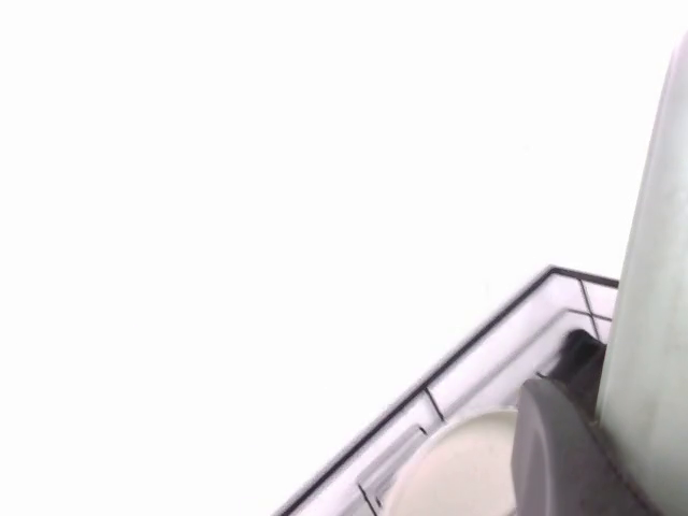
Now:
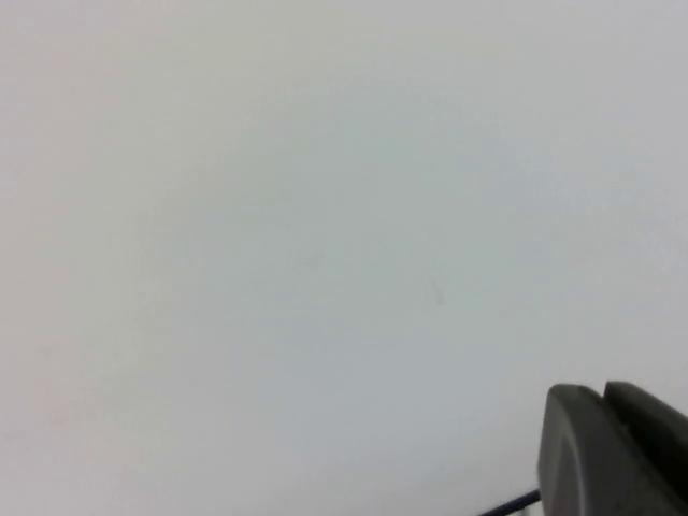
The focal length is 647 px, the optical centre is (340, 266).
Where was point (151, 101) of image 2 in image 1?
out of view
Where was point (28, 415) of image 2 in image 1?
out of view
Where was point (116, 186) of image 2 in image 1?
out of view
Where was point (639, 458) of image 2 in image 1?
on the gripper
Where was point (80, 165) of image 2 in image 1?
out of view
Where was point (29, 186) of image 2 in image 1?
out of view
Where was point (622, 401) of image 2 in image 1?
on the gripper
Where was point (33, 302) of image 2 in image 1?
out of view
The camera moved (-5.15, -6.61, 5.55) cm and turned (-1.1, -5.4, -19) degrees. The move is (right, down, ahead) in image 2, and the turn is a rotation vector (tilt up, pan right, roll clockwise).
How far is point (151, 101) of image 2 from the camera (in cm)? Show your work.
Match in image 1: out of view, so can't triangulate
Estimated depth ~ 40.7 cm
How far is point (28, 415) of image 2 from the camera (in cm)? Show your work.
Match in image 1: out of view, so can't triangulate
Estimated depth ~ 45.6 cm
